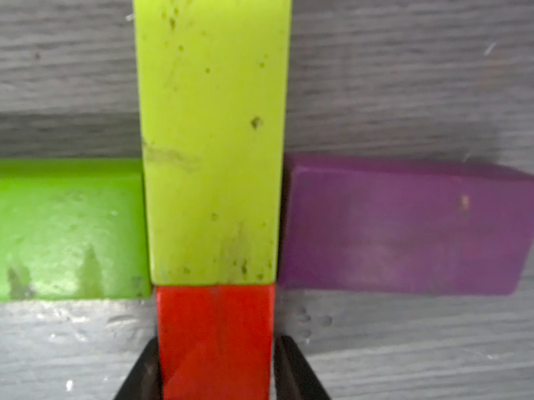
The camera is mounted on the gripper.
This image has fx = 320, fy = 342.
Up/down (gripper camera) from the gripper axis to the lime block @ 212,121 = Up
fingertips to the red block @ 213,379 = 1.8 centimeters
